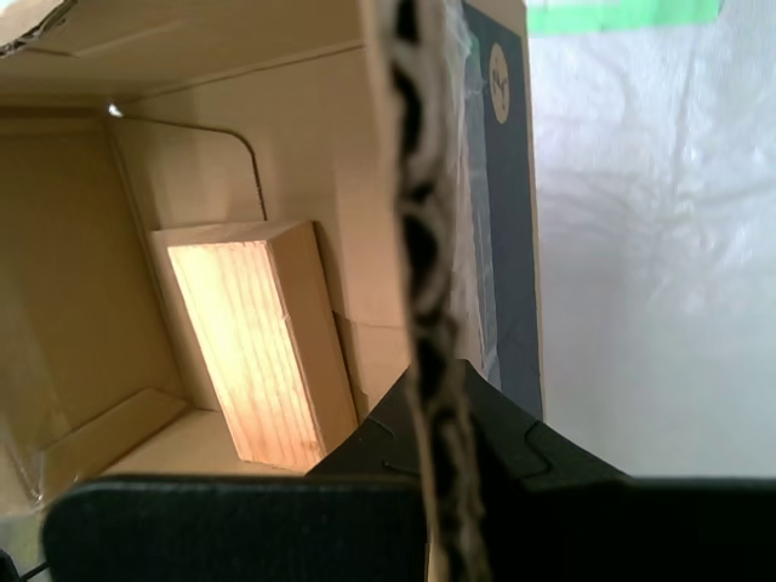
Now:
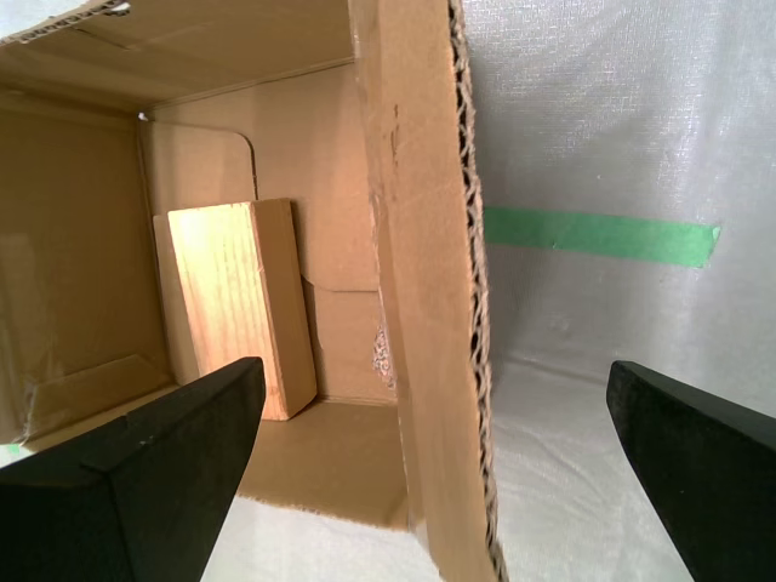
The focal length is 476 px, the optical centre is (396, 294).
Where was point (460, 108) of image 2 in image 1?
moved
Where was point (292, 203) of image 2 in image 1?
[315, 223]
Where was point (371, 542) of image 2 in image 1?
hidden
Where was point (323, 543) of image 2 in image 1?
hidden
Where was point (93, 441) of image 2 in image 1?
on the gripper
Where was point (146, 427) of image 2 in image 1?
on the gripper
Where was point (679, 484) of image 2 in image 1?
on the gripper
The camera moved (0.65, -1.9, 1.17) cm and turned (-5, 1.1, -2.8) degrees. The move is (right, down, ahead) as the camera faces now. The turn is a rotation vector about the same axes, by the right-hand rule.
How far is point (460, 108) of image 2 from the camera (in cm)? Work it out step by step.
In image 1: it moved, so can't triangulate
Depth by eye ≈ 7.5 cm
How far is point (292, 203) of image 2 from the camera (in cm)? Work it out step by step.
In image 1: (315, 223)
Lens distortion: small
With the camera's turn undone = (315, 223) rotated by (5, -1.1, 2.8) degrees = (309, 175)
Disparity in y = 175 − 203 = -28 px
Pixels from centre = 175 − 294 = -119 px
Depth = (focal length × move down − pixels from centre × move ahead) / disparity = (476 × (-1.9) − (-119) × 1.17) / (-28) = (-904.4 − (-139.23)) / (-28) = -765.17 / (-28) = 27.3 cm
